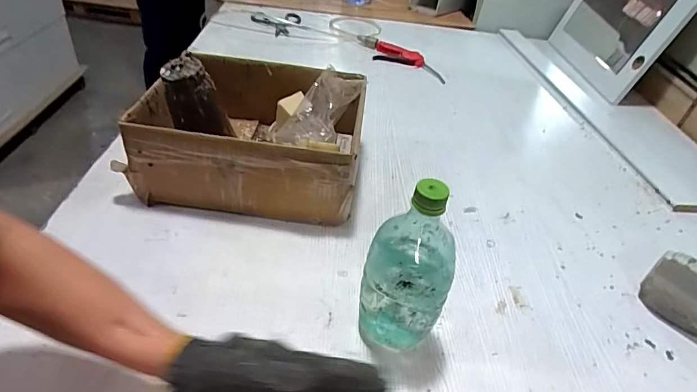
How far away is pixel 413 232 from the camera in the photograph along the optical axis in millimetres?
461

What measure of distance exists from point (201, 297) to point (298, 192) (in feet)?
0.617

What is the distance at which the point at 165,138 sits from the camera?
0.560m

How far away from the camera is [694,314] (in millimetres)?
531

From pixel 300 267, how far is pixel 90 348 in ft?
0.843

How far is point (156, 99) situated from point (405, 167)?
1.424 feet

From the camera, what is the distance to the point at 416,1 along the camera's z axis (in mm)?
1592

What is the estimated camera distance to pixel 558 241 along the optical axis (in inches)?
25.97

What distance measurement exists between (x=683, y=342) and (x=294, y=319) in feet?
1.595

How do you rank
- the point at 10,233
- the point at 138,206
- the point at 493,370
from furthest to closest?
1. the point at 138,206
2. the point at 493,370
3. the point at 10,233

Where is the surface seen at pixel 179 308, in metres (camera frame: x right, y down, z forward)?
(-0.199, 0.132, 0.500)

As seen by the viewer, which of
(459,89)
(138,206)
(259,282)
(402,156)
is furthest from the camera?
(459,89)

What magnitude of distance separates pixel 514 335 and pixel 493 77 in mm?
787

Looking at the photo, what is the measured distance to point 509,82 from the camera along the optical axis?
1.119 metres

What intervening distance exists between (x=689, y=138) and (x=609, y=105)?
187mm

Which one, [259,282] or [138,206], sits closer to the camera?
[259,282]

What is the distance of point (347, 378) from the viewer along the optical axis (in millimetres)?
345

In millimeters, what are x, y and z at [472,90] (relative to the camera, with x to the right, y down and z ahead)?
(301, -258, 1064)

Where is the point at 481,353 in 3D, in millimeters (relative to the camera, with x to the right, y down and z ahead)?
(154, 182, 497)

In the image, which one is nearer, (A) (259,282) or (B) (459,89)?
(A) (259,282)

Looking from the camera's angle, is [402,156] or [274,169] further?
[402,156]

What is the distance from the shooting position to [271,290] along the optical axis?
1.733ft

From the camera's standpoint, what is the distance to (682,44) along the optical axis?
107.9 centimetres
